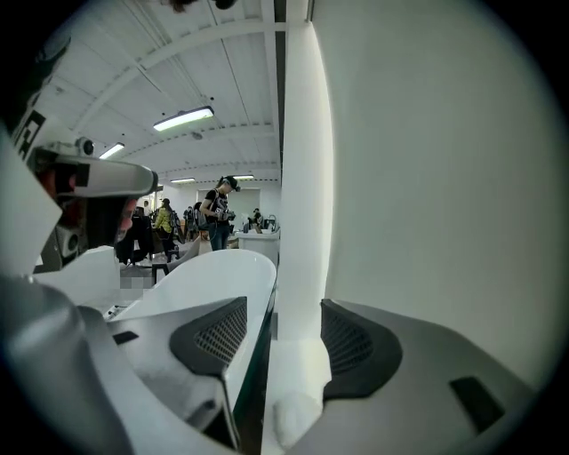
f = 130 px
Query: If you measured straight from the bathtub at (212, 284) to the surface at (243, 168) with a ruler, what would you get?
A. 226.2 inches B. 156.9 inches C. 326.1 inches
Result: B
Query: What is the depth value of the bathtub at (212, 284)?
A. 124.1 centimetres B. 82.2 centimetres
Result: B
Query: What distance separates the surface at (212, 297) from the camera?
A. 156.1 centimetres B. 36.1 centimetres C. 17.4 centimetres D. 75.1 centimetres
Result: D
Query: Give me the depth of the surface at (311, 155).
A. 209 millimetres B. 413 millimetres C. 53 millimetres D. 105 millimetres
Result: B
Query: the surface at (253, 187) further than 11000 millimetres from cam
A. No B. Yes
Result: A
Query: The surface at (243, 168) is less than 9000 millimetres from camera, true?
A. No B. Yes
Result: B
